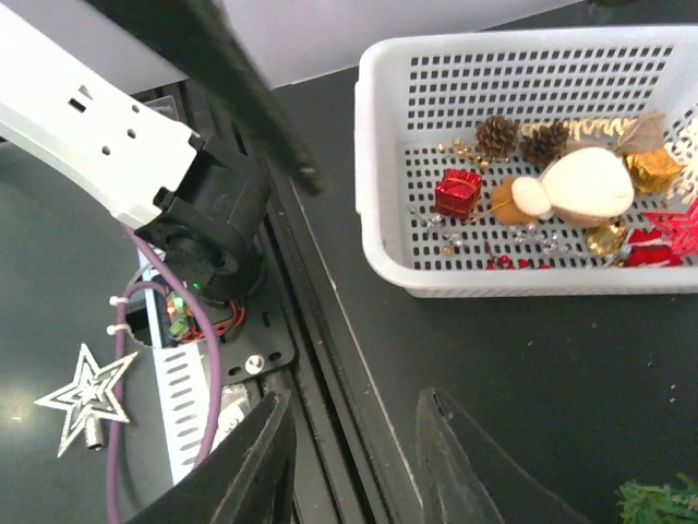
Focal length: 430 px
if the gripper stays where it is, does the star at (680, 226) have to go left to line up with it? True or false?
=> true
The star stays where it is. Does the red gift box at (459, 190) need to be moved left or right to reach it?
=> right
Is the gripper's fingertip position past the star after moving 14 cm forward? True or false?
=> false
